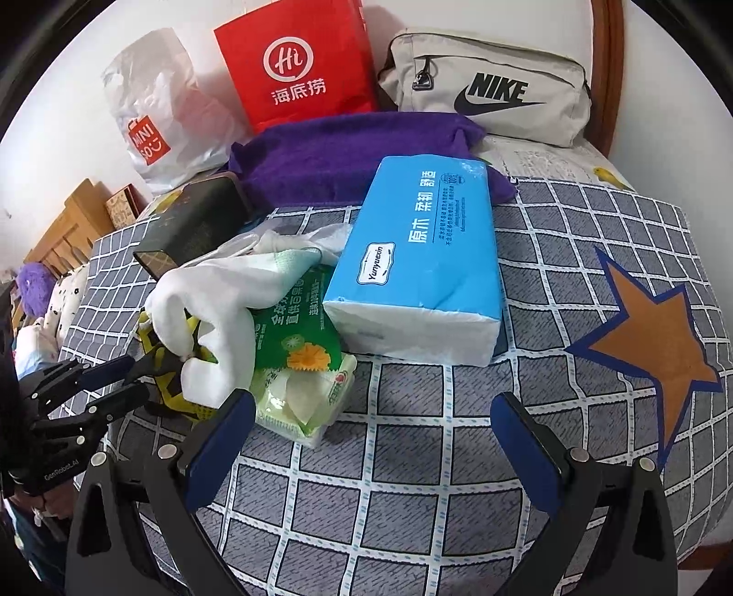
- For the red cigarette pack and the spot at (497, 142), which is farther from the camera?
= Not in the image.
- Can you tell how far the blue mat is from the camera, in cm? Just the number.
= Blue mat not visible.
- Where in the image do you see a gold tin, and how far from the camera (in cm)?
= Gold tin not found.
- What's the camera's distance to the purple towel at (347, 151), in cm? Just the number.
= 34.5
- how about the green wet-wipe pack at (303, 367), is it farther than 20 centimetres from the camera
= No.
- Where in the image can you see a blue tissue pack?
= (421, 261)
